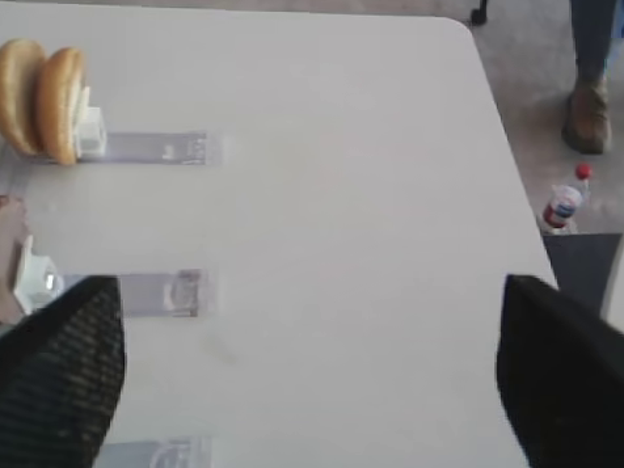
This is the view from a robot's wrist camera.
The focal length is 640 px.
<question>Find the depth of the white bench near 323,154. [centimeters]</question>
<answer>approx. 58.8 cm</answer>
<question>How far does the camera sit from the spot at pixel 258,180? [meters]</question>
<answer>approx. 0.564 m</answer>
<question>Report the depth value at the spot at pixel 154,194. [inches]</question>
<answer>approx. 21.5 in</answer>
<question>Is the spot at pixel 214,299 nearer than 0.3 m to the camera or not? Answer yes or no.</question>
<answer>no</answer>
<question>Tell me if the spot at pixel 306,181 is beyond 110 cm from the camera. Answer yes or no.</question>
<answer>no</answer>
